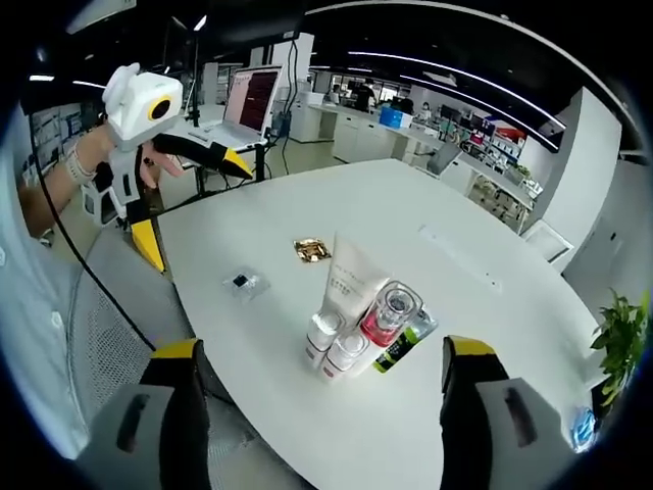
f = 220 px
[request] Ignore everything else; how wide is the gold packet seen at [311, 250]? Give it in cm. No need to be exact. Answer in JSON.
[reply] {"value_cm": 6}
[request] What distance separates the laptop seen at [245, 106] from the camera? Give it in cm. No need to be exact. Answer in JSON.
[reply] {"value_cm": 58}
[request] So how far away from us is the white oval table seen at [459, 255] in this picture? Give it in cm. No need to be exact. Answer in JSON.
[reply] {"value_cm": 51}
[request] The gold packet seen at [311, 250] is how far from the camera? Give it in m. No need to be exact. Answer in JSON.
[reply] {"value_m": 0.44}
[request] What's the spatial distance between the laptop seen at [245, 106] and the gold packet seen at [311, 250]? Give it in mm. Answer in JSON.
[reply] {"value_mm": 547}
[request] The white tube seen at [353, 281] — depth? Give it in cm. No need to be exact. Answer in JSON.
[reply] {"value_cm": 19}
